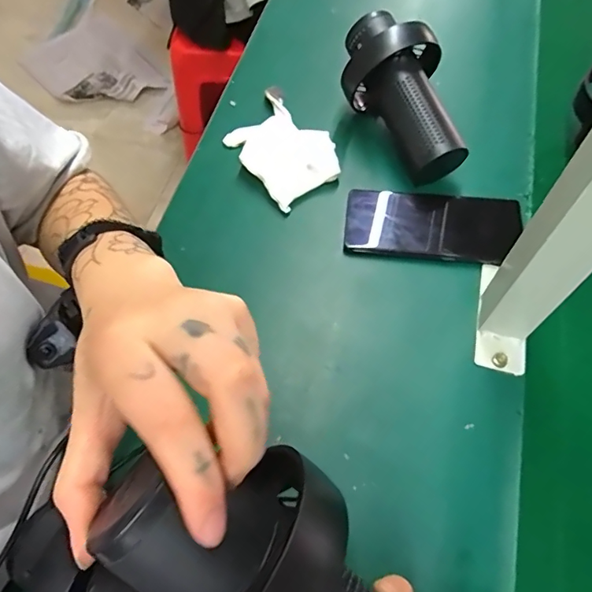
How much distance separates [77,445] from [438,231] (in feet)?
1.168

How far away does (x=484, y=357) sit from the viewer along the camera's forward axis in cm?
39.1

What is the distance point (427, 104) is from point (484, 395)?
0.267m

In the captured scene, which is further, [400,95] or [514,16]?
[514,16]

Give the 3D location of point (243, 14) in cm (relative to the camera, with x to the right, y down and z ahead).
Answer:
(-10.1, -54.5, 92.8)

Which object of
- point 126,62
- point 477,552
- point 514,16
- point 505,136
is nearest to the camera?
point 477,552

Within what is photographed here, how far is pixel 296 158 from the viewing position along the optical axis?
484mm

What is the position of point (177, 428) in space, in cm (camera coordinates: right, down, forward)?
(-3.9, 4.4, 16.0)

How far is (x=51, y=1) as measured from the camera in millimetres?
1807

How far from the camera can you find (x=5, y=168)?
0.310 m

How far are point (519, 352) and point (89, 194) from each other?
356 millimetres

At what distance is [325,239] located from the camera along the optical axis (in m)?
0.455

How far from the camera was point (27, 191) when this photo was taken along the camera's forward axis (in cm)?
32.7

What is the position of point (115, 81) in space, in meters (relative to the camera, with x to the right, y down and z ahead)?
(-0.584, -0.693, 1.548)

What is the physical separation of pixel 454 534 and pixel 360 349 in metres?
0.153

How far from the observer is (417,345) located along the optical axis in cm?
40.3

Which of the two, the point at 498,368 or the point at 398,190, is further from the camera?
the point at 398,190

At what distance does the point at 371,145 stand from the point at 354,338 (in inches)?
8.85

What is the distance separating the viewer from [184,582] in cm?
17.3

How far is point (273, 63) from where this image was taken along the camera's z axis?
589 millimetres

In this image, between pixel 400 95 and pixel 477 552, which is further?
pixel 400 95

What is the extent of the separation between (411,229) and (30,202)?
313 millimetres

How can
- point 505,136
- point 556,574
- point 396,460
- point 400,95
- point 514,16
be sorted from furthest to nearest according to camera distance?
1. point 556,574
2. point 514,16
3. point 505,136
4. point 400,95
5. point 396,460
